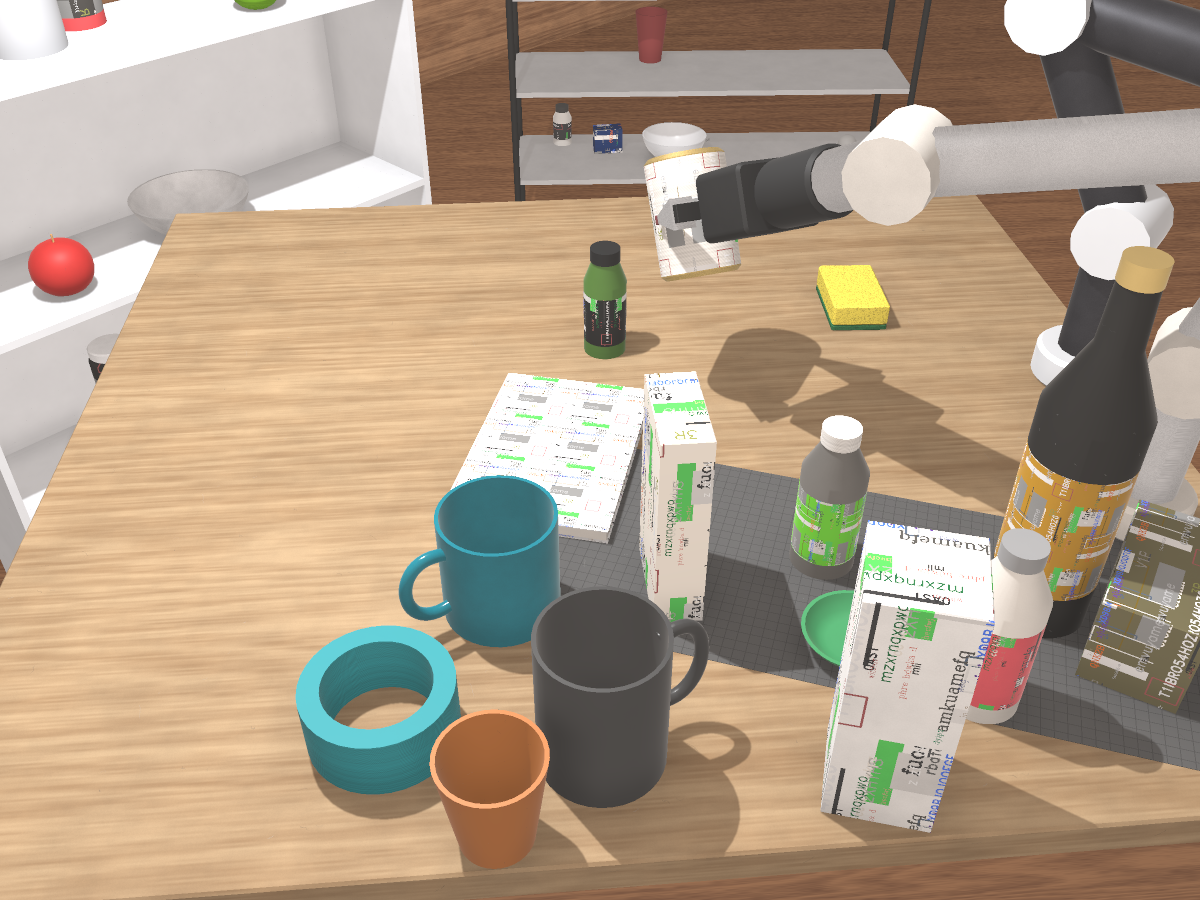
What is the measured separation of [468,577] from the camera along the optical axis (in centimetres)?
80.7

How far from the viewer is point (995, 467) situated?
101.8 centimetres

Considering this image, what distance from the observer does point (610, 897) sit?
4.515 feet

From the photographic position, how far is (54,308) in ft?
4.53

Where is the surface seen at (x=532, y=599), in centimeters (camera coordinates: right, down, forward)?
(-4.9, 10.9, 82.7)

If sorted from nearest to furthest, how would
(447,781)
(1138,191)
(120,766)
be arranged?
(447,781) → (120,766) → (1138,191)

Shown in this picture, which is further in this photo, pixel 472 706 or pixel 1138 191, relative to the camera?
pixel 1138 191

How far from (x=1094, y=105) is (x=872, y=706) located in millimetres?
608

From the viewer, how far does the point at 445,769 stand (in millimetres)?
691

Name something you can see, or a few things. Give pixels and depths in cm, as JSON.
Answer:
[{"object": "box", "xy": [676, 493], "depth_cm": 78.6}]

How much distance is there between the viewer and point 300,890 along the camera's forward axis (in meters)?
0.69

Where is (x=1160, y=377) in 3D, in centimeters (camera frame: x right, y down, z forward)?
(42.3, -5.5, 85.2)

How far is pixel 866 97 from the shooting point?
348.9cm

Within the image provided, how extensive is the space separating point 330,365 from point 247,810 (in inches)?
20.66

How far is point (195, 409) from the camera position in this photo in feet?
3.57

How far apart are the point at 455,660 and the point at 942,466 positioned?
0.47m

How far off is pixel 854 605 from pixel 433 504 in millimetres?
420

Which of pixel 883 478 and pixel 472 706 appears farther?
pixel 883 478
